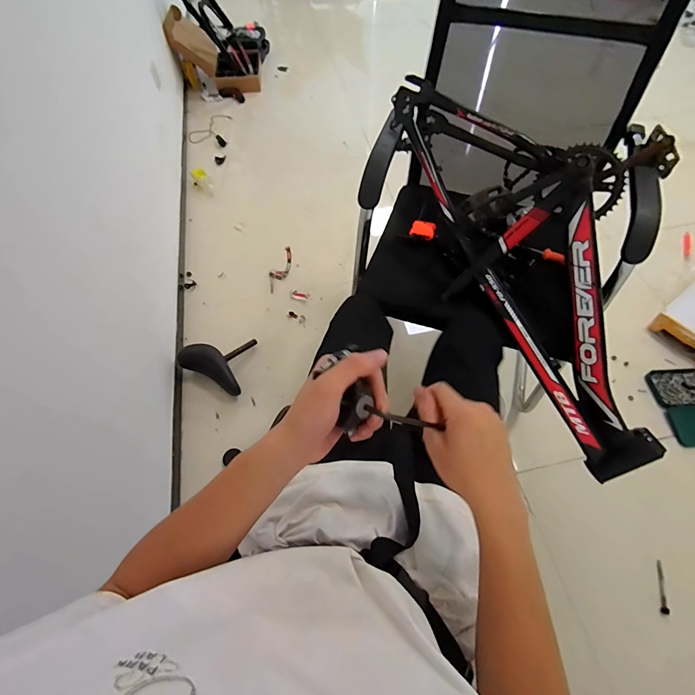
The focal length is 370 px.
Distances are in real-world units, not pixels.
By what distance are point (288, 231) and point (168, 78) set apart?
2.963 feet

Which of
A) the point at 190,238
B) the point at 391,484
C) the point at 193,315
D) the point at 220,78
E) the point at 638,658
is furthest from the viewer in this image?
the point at 220,78

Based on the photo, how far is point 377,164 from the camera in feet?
2.42

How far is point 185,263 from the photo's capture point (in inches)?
57.84

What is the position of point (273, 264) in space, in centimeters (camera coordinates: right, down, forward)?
(-28.6, -31.8, 144.1)

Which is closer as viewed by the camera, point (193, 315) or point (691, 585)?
point (691, 585)

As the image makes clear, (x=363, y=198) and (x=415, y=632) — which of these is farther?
(x=363, y=198)

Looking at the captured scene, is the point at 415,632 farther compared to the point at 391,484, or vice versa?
the point at 391,484

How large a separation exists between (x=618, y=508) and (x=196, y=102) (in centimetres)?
259.7

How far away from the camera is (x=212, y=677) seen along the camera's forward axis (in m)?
0.24

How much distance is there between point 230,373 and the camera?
3.695 feet

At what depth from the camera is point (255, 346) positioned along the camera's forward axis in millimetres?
1249

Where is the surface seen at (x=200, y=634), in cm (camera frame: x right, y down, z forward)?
(-10.5, 20.5, 26.7)

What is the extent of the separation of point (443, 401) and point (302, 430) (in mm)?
147

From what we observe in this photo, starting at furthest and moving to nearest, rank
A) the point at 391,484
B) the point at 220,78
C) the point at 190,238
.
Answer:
the point at 220,78, the point at 190,238, the point at 391,484

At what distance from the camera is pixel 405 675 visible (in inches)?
11.09

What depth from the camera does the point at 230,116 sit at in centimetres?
212.0

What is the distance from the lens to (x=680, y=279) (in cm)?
134.4

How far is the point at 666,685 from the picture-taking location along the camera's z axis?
80.3 cm

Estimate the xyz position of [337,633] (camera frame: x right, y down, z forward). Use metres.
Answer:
(-0.008, 0.231, 0.303)

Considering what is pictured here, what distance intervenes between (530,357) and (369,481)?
0.45 metres

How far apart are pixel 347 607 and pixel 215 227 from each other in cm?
152.8

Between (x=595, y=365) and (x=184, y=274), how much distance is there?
4.408 feet
